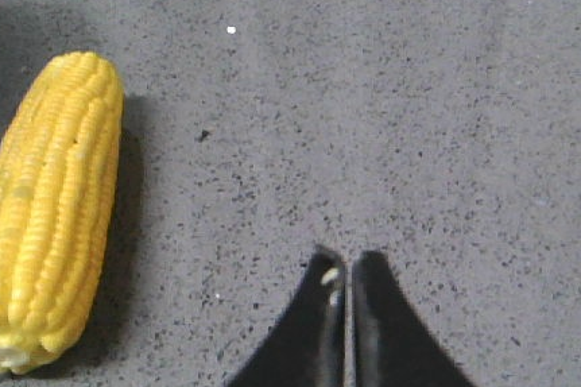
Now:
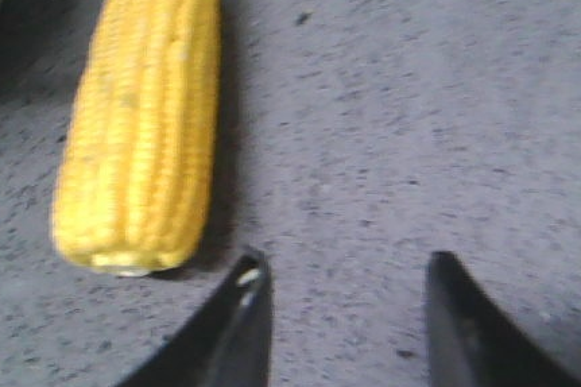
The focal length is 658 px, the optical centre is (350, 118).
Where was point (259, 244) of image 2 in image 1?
[151, 335]
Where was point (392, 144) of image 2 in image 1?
[285, 235]
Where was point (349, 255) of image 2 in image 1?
[241, 338]
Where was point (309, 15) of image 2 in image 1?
[210, 132]
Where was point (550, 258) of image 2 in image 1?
[435, 324]
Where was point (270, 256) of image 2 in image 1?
[160, 347]
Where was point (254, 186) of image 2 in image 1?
[148, 282]
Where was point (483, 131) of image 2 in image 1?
[369, 217]
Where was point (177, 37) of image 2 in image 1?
[77, 140]
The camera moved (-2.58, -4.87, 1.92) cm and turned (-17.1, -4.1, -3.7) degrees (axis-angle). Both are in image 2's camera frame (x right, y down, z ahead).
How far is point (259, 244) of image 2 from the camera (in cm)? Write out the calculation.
In image 1: (151, 335)
Lens distortion: small
Without the rotation = (151, 335) rotated by (17.1, 4.1, 3.7) degrees = (203, 119)
Shift in y = 119 − 244 = -125 px
Pixels from centre = 119 − 118 = 1 px
Depth = (focal length × move down − pixels from centre × move ahead) ÷ shift = (658 × (-4.87) − 1 × 1.92) ÷ (-125) = (-3204.46 − 1.92) ÷ (-125) = -3206.38 ÷ (-125) = 25.7 cm
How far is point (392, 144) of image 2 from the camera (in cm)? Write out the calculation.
In image 1: (285, 235)
Lens distortion: small
Without the rotation = (285, 235) rotated by (17.1, 4.1, 3.7) degrees = (332, 34)
Shift in y = 34 − 144 = -110 px
Pixels from centre = 34 − 118 = -84 px
Depth = (focal length × move down − pixels from centre × move ahead) ÷ shift = (658 × (-4.87) − (-84) × 1.92) ÷ (-110) = (-3204.46 − (-161.28)) ÷ (-110) = -3043.18 ÷ (-110) = 27.7 cm
